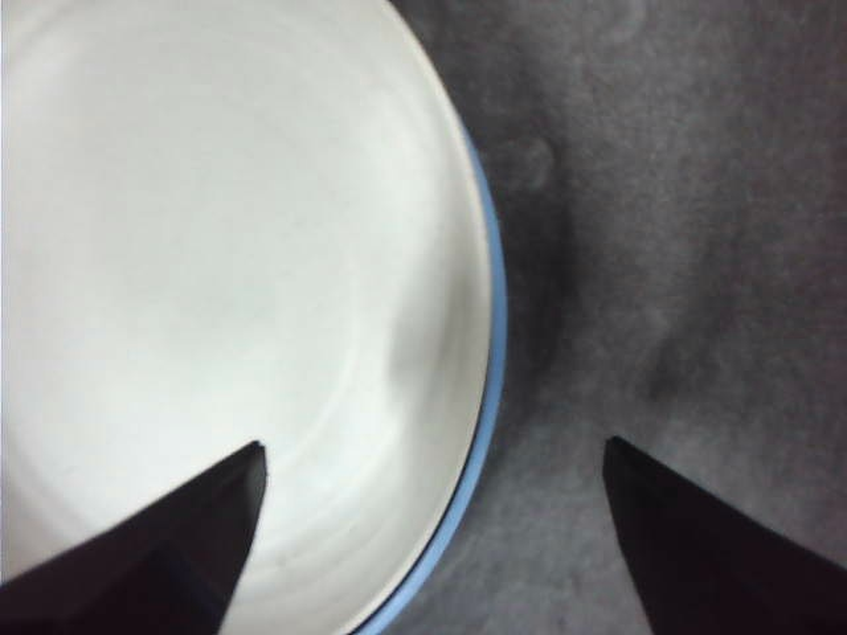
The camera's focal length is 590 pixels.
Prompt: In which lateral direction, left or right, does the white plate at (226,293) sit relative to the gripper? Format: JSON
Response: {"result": "left"}

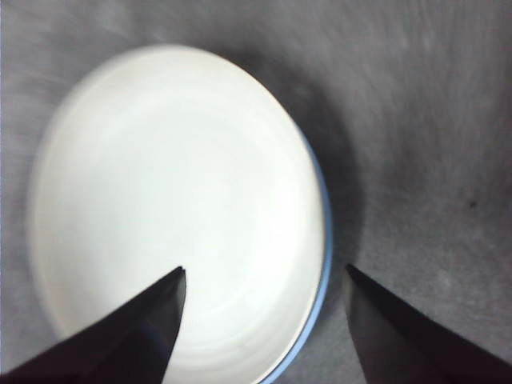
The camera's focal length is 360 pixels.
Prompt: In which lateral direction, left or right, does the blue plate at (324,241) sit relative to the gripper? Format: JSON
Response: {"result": "right"}

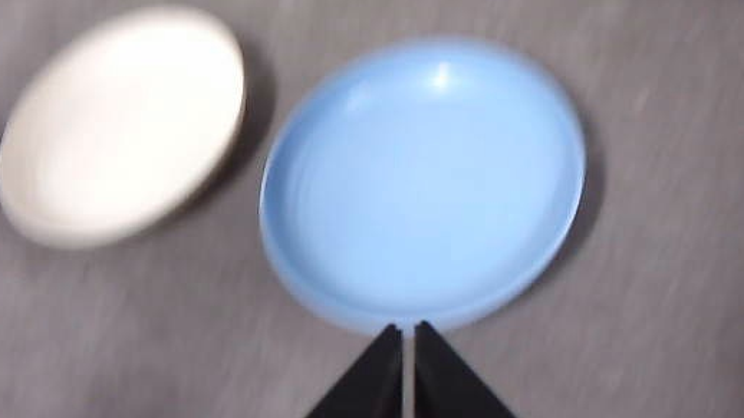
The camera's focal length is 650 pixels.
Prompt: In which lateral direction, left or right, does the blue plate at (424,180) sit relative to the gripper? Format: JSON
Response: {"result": "right"}

